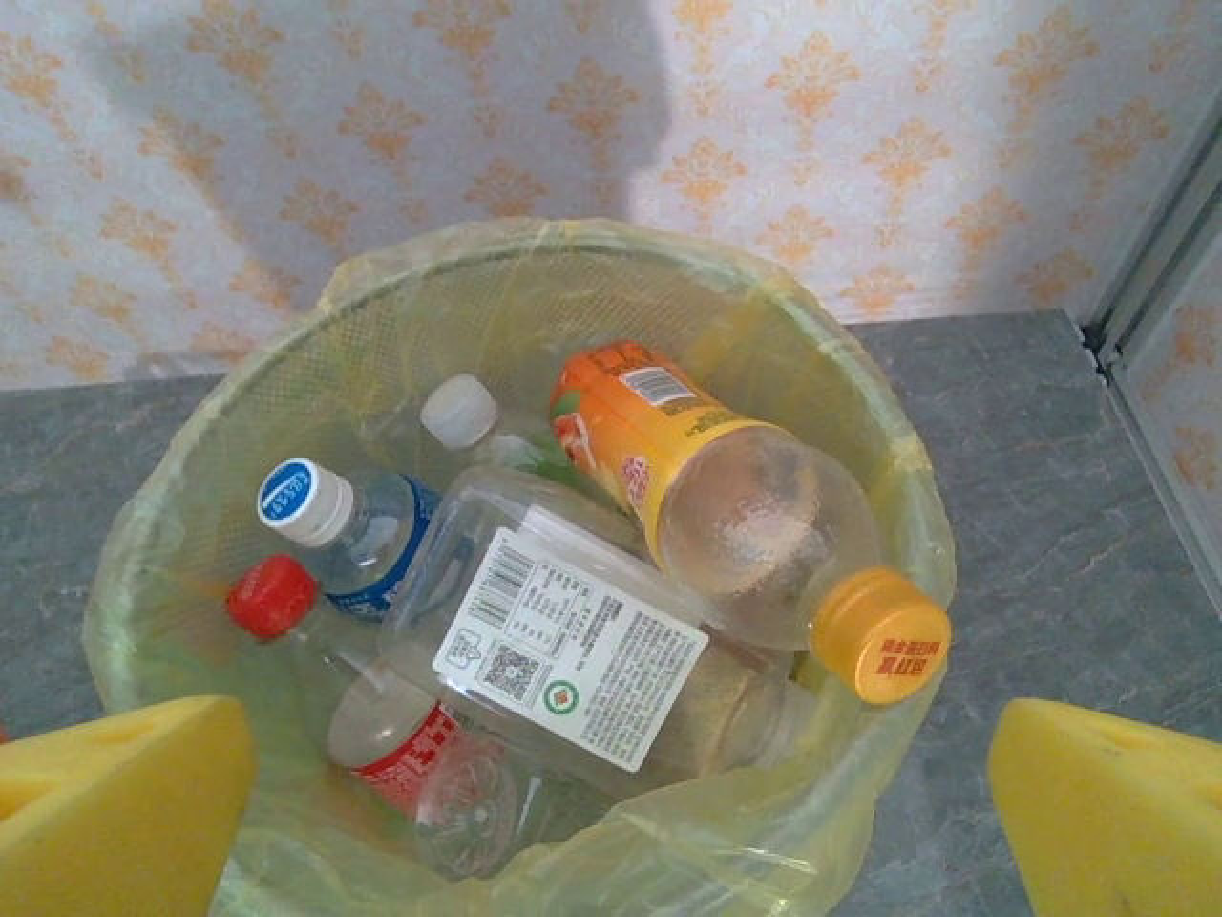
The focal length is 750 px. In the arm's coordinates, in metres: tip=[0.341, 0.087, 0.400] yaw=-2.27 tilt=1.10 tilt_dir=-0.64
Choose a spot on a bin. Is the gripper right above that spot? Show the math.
Bin: pixel (493, 300)
Going straight down, the gripper lands at: (676, 862)
Gap right in the image ≈ -0.070 m
Gap up in the image ≈ 0.222 m
Image right, in the arm's axes = (cos(yaw), sin(yaw)) = (cos(-2.27), sin(-2.27)) = (-0.644, -0.765)
Image up, in the arm's axes = (-sin(yaw), cos(yaw)) = (0.765, -0.644)
Move = gap right × image right + gap up × image up = -0.070 × (-0.644, -0.765) + 0.222 × (0.765, -0.644) = (0.215, -0.089) m
Target = tip + move = (0.341, 0.087) + (0.215, -0.089) = (0.556, -0.002) m
Distance to move = √(0.215² + (-0.089)²) = 0.233 m
Lined up (within 0.02 m)? 0.233 ≥ 0.02, so no
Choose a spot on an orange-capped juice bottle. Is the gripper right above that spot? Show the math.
Orange-capped juice bottle: pixel (753, 516)
Going straight down, the gripper lands at: (676, 862)
Gap right in the image ≈ 0.027 m
Gap up in the image ≈ 0.088 m
Image right, in the arm's axes = (cos(yaw), sin(yaw)) = (cos(-2.27), sin(-2.27)) = (-0.644, -0.765)
Image up, in the arm's axes = (-sin(yaw), cos(yaw)) = (0.765, -0.644)
Move = gap right × image right + gap up × image up = 0.027 × (-0.644, -0.765) + 0.088 × (0.765, -0.644) = (0.050, -0.077) m
Target = tip + move = (0.341, 0.087) + (0.050, -0.077) = (0.391, 0.010) m
Distance to move = √(0.050² + (-0.077)²) = 0.092 m
Lined up (within 0.02 m)? 0.092 ≥ 0.02, so no
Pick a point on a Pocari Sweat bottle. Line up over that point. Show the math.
Pocari Sweat bottle: pixel (358, 524)
Going straight down, the gripper lands at: (676, 862)
Gap right in the image ≈ -0.128 m
Gap up in the image ≈ 0.133 m
Image right, in the arm's axes = (cos(yaw), sin(yaw)) = (cos(-2.27), sin(-2.27)) = (-0.644, -0.765)
Image up, in the arm's axes = (-sin(yaw), cos(yaw)) = (0.765, -0.644)
Move = gap right × image right + gap up × image up = -0.128 × (-0.644, -0.765) + 0.133 × (0.765, -0.644) = (0.184, 0.012) m
Target = tip + move = (0.341, 0.087) + (0.184, 0.012) = (0.525, 0.099) m
Distance to move = √(0.184² + 0.012²) = 0.184 m
Lined up already (within 0.02 m)? 0.184 ≥ 0.02, so no
